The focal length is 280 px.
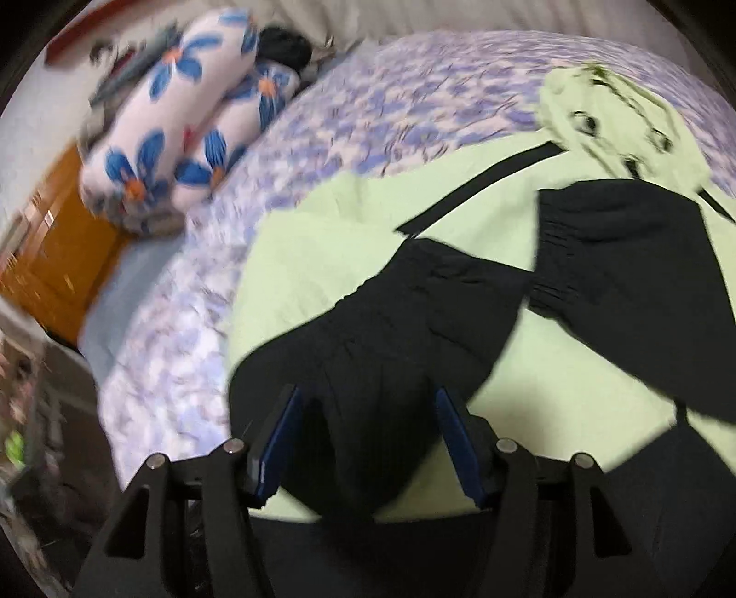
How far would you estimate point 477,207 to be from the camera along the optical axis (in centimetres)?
19.9

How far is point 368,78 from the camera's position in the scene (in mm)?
473

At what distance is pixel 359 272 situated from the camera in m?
0.206

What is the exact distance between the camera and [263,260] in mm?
252

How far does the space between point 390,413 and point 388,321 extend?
0.156 feet

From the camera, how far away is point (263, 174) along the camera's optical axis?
0.424 meters

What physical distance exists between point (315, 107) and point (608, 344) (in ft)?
2.184

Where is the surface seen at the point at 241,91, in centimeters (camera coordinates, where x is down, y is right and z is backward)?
(-58.3, -33.0, -49.8)

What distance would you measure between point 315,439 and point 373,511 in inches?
2.26

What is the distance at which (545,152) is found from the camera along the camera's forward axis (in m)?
0.197

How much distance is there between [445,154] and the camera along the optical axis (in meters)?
0.275

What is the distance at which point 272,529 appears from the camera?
0.139 m

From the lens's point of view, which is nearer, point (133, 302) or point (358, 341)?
point (358, 341)

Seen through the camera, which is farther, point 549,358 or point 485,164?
point 485,164

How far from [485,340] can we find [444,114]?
0.343m

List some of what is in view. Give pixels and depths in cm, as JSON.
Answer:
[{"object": "pale green jacket", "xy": [321, 257], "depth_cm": 22.6}]

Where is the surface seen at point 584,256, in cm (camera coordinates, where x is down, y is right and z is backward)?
(-4.1, 14.6, -14.7)

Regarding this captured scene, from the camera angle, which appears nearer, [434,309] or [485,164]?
[434,309]
